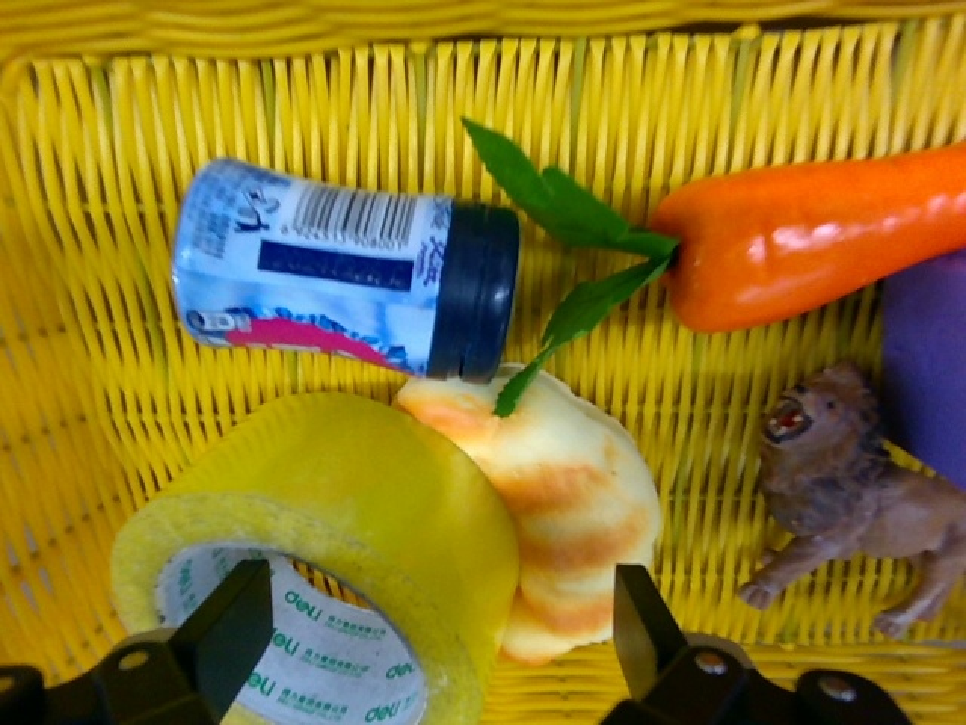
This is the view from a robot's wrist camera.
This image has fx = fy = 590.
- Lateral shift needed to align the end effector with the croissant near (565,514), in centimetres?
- Right: 3.4 cm.
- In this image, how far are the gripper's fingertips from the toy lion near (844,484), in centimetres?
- Around 11.9 cm.
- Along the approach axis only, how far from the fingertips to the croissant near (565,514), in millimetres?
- Around 6 mm.
